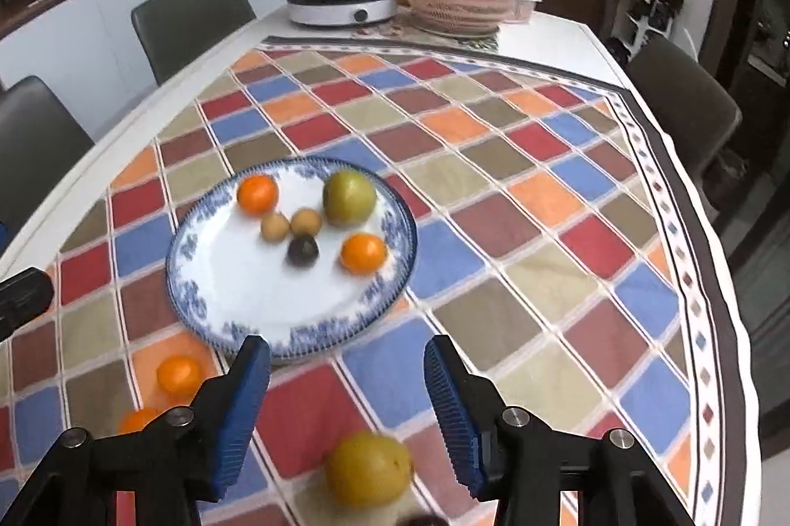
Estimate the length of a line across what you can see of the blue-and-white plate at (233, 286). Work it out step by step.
Actual size ≈ 21.6 cm
Edge pixels: (176, 309), (406, 205)
Size in pixels = √((406 − 176)² + (309 − 205)²) = 252 px
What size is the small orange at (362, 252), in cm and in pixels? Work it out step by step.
Actual size ≈ 3.4 cm
Edge pixels: (346, 269), (378, 237)
Size in pixels = √((378 − 346)² + (269 − 237)²) = 45 px
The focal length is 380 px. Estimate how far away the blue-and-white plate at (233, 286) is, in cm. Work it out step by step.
Depth = focal length × actual size ÷ size in pixels = 380 × 21.6 ÷ 252 = 32.6 cm
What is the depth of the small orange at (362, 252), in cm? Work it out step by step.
Depth = focal length × actual size ÷ size in pixels = 380 × 3.4 ÷ 45 = 28.7 cm
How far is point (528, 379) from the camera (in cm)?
23.9
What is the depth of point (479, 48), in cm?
62.2
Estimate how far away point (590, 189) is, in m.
0.36
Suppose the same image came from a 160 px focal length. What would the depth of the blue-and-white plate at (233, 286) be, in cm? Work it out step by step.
Depth = focal length × actual size ÷ size in pixels = 160 × 21.6 ÷ 252 = 13.7 cm
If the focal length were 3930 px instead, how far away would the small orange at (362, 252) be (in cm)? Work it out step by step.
Depth = focal length × actual size ÷ size in pixels = 3930 × 3.4 ÷ 45 = 296.9 cm
